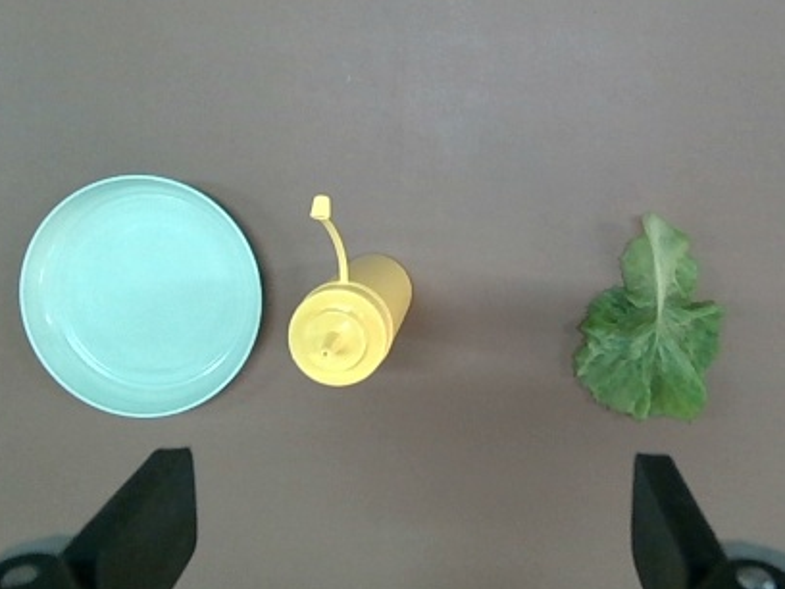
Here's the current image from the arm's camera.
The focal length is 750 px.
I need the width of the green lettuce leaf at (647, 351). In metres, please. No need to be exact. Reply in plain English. The true width of the green lettuce leaf at (647, 351) is 0.11 m.
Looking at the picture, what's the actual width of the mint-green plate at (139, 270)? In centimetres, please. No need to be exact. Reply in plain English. Side to side, the width of the mint-green plate at (139, 270) is about 20 cm.
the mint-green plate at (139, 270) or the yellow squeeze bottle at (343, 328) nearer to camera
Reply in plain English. Between the mint-green plate at (139, 270) and the yellow squeeze bottle at (343, 328), the one that comes first in depth is the yellow squeeze bottle.
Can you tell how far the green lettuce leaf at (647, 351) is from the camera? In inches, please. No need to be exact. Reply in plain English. The green lettuce leaf at (647, 351) appears at a camera distance of 24 in.
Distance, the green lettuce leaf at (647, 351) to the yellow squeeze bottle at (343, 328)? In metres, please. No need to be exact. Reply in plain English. Measured in 3D, the distance from the green lettuce leaf at (647, 351) to the yellow squeeze bottle at (343, 328) is 0.28 m.
